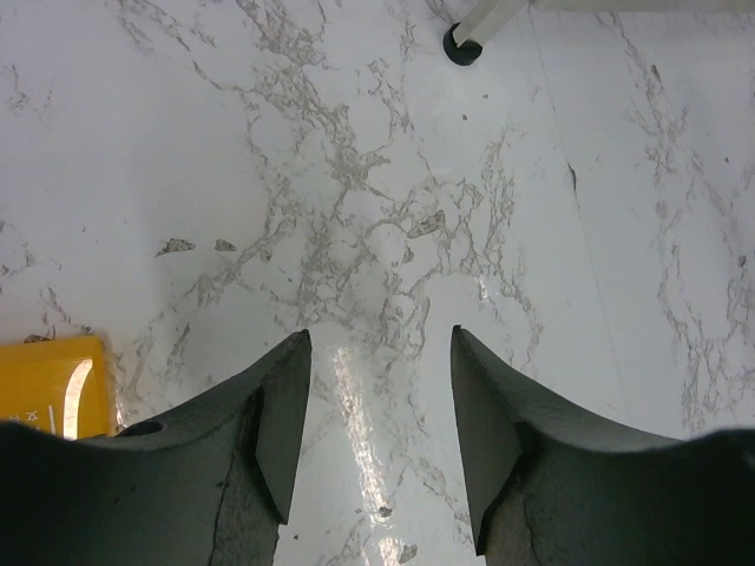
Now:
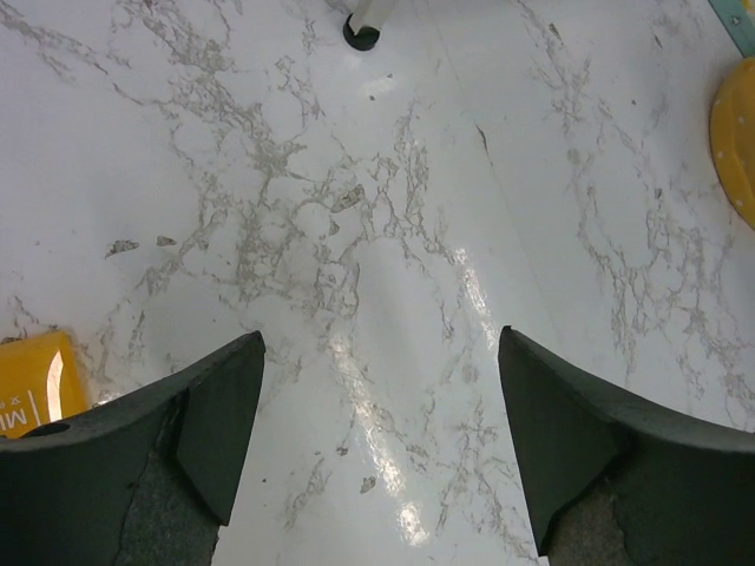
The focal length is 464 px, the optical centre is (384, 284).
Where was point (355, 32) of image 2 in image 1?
[458, 44]
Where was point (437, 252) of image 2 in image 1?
[512, 297]
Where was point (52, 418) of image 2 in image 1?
[67, 437]
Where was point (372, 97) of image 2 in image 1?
[464, 116]
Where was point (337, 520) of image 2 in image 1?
out of view
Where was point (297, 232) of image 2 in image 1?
[369, 255]
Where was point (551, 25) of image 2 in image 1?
[653, 66]
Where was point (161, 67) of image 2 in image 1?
[247, 51]
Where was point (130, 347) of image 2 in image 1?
[168, 363]
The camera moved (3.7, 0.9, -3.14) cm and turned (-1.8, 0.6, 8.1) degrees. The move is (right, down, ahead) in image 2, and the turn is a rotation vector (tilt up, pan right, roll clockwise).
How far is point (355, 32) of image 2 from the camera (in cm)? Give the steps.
Same point in image 1: (458, 44)
Lens distortion: small
Without the rotation = (458, 44) rotated by (1.8, -0.6, -8.1) degrees = (418, 18)
Parallax in x = 418 − 355 = 63 px
Pixels from centre = 418 − 384 = 34 px
Depth = (focal length × move right − pixels from centre × move ahead) ÷ parallax = (464 × 3.7 − 34 × (-3.14)) ÷ 63 = (1716.8 − (-106.76)) ÷ 63 = 1823.56 ÷ 63 = 28.9 cm
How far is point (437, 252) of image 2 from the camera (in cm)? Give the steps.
Same point in image 1: (512, 297)
Lens distortion: small
Without the rotation = (512, 297) rotated by (1.8, -0.6, -8.1) degrees = (506, 265)
Parallax in x = 506 − 437 = 69 px
Pixels from centre = 506 − 384 = 122 px
Depth = (focal length × move right − pixels from centre × move ahead) ÷ parallax = (464 × 3.7 − 122 × (-3.14)) ÷ 69 = (1716.8 − (-383.08)) ÷ 69 = 2099.88 ÷ 69 = 30.4 cm
